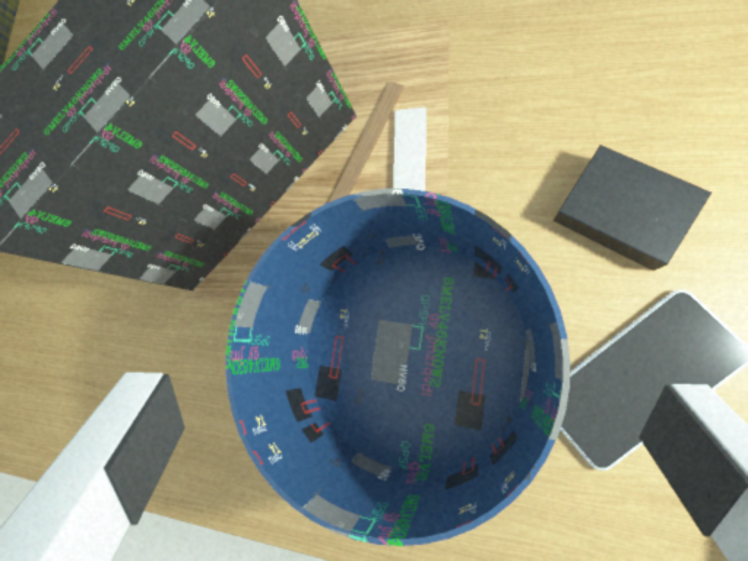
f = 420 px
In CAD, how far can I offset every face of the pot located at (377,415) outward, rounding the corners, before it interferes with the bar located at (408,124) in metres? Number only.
0.037
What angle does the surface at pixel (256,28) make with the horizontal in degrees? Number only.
90
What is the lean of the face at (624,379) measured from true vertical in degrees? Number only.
90
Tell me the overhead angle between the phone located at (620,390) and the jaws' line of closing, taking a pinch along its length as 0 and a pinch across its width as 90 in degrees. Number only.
40
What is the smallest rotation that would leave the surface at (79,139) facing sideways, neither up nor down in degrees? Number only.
90
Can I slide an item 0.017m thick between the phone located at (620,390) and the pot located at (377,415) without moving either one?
No
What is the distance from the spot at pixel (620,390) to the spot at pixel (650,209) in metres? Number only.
0.138
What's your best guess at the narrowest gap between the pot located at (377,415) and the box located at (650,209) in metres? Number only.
0.064
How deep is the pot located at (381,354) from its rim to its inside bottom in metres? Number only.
0.120
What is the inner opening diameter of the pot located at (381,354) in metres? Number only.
0.199
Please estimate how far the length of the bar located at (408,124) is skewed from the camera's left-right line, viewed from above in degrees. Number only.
88
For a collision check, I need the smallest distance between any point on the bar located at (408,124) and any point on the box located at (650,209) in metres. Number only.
0.111
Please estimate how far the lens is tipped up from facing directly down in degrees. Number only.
16
